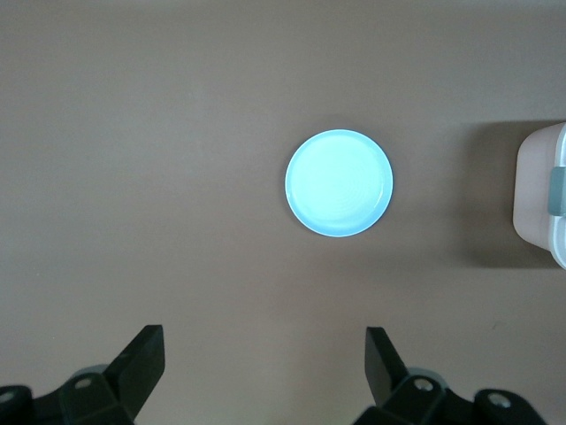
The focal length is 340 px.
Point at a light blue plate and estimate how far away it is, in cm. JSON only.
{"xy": [340, 183], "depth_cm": 60.8}
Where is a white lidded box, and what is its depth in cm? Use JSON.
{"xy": [541, 189], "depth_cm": 50.2}
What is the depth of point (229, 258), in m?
0.646
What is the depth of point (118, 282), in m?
0.664
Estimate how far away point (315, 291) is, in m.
0.646
